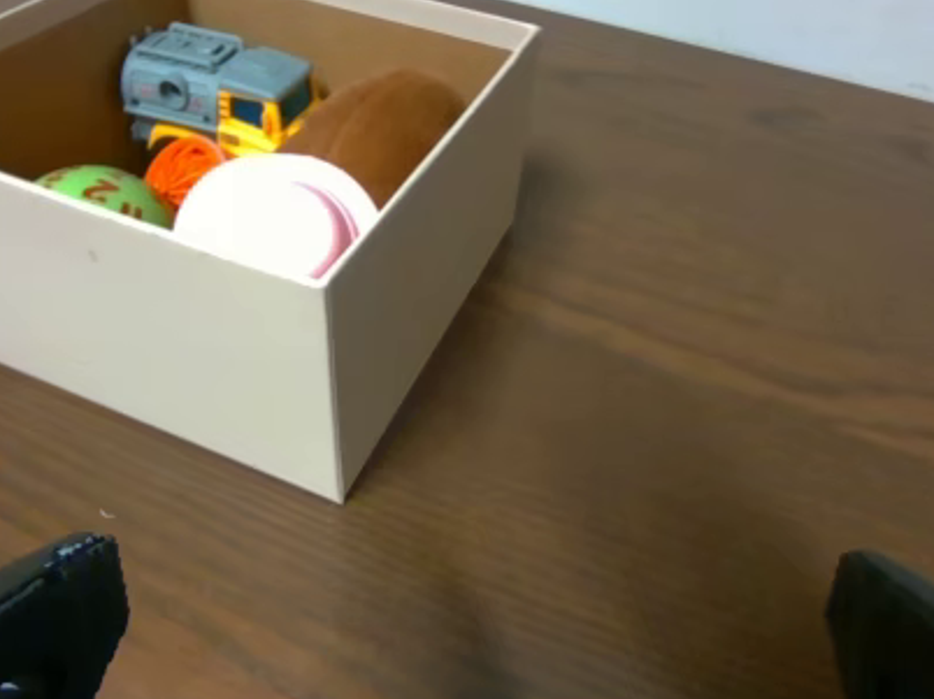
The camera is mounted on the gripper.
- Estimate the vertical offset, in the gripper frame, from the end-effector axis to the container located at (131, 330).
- Down: 29 mm.
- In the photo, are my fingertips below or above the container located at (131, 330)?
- Below.
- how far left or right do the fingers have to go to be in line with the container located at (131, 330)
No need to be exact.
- Left: 108 mm.
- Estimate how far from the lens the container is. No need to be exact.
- 238 mm.
